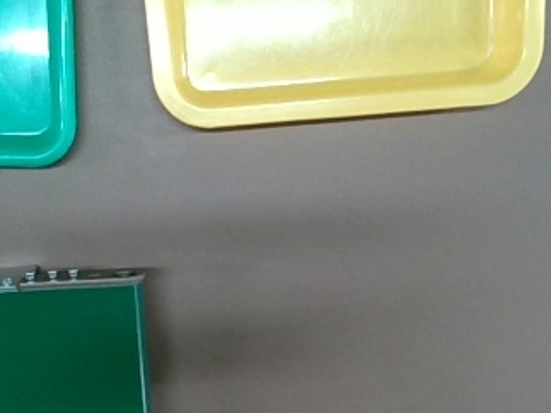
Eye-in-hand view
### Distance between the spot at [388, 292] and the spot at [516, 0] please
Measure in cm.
22.1

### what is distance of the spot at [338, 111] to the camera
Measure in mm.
471

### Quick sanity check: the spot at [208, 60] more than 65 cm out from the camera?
nope

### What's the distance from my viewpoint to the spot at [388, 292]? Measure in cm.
51.5

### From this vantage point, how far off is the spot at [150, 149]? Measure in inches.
18.9

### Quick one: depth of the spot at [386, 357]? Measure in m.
0.522

